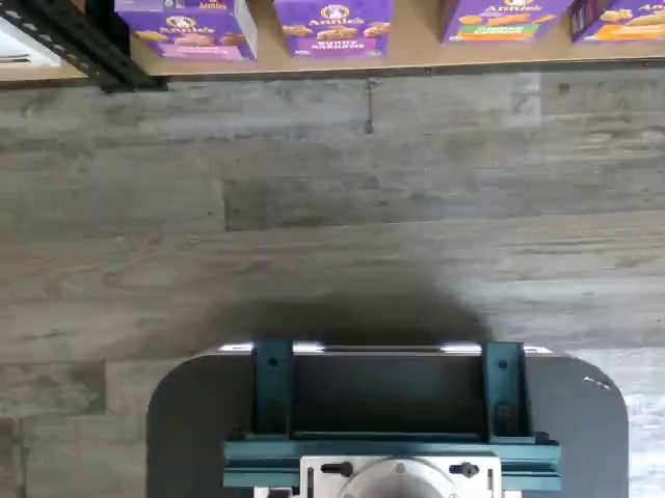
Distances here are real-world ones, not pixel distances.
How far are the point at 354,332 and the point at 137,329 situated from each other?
1.127 ft

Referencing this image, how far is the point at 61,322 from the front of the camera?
0.997 m

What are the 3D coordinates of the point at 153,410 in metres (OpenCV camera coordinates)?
(-0.196, 0.156, 0.655)

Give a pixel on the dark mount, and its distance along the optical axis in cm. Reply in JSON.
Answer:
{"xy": [391, 414], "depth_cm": 65.0}

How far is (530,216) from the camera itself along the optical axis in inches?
38.63

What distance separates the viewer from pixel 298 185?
0.991 m

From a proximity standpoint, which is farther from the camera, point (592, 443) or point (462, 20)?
point (462, 20)

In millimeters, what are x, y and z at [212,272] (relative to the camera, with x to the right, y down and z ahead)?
(-205, 19, 993)

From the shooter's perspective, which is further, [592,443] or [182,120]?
[182,120]

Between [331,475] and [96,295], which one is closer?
[331,475]

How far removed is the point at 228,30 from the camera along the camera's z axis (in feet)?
2.568

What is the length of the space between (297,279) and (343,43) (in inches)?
14.16

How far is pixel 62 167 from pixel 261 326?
40.4 cm

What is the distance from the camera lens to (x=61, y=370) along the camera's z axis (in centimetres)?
99.5

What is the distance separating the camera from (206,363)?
0.651 meters

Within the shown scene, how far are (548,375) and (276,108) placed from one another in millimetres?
586

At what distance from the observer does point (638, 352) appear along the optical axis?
0.972 m

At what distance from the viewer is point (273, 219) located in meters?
0.991

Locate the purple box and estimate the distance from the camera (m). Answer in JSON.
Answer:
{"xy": [187, 29], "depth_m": 0.780}

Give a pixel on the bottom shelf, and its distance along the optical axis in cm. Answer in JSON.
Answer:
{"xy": [416, 57], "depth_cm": 91.8}
